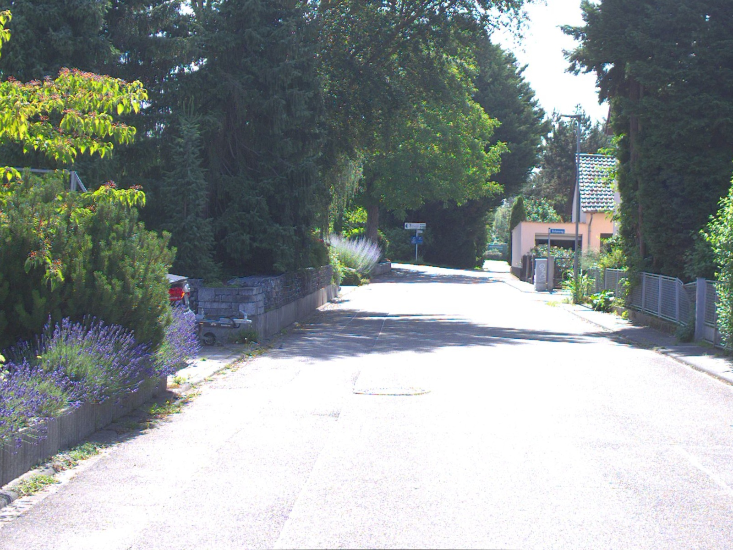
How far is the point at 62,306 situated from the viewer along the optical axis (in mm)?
12309

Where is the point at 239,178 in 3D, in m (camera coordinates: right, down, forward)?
(-2.23, -1.69, 27.67)

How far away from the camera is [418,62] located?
33924 mm

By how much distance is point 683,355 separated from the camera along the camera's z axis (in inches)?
881

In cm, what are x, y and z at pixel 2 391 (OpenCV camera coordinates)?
(-204, 64, 879)

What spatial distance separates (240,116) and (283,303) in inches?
197

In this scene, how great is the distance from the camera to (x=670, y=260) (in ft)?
109

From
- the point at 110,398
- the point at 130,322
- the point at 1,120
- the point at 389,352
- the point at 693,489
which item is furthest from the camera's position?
the point at 389,352

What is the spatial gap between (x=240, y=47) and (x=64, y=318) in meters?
16.7

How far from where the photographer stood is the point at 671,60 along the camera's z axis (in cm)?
3148

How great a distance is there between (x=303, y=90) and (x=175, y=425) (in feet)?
52.1

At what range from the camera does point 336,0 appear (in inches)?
1241

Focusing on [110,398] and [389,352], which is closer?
[110,398]

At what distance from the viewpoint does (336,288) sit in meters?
38.8

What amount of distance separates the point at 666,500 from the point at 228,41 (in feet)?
64.8

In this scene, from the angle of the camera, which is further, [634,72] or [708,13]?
[634,72]

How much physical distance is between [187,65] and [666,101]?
9767 millimetres

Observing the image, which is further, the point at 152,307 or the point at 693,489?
the point at 152,307

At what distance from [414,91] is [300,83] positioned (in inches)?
140

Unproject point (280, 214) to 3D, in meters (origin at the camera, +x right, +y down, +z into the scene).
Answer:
(-1.54, -1.06, 27.92)

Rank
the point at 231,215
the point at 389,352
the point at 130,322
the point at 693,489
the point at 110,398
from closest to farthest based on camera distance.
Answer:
the point at 693,489
the point at 110,398
the point at 130,322
the point at 389,352
the point at 231,215

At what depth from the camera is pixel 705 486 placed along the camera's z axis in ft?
32.4

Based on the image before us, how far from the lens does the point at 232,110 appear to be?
2766cm
